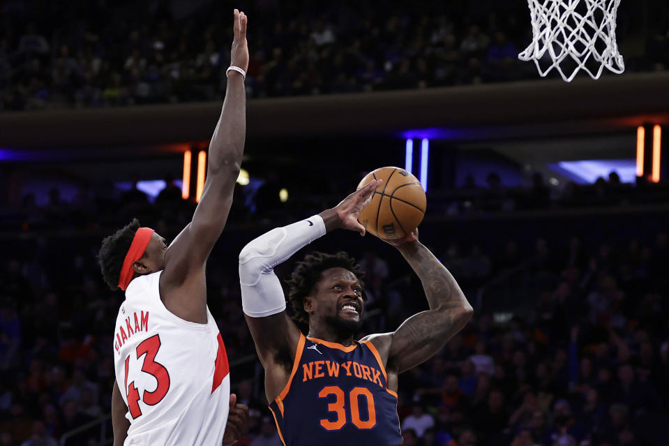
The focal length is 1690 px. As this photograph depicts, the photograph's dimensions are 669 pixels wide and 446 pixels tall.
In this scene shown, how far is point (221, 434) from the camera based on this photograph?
18.9 feet

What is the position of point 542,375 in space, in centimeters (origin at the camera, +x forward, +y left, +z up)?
(1735, -214, -156)

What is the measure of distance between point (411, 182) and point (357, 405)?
1.46 metres

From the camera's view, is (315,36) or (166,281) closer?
(166,281)

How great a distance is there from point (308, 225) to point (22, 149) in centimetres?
2374

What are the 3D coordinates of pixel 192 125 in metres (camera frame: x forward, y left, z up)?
(27.43, 2.30, 1.58)

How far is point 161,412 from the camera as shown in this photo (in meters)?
5.60

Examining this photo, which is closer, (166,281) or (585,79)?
(166,281)

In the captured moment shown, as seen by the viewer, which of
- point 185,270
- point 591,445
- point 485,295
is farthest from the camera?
point 485,295

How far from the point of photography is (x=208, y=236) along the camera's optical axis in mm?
5677

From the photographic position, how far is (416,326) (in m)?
7.38

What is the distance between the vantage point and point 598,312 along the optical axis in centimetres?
1941

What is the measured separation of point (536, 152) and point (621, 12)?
18.5 feet

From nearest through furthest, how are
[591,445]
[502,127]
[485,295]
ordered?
1. [591,445]
2. [485,295]
3. [502,127]

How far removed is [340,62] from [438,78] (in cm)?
191

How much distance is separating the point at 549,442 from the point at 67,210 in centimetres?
1487

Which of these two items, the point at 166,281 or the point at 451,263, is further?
the point at 451,263

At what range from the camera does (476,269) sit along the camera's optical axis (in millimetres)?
22638

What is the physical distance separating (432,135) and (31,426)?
1027cm

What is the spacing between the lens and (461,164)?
30.4 metres

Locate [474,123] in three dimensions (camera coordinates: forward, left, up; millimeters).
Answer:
(25948, -2146, 1535)

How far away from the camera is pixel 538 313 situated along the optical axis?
1994 cm

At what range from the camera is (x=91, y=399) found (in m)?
19.9
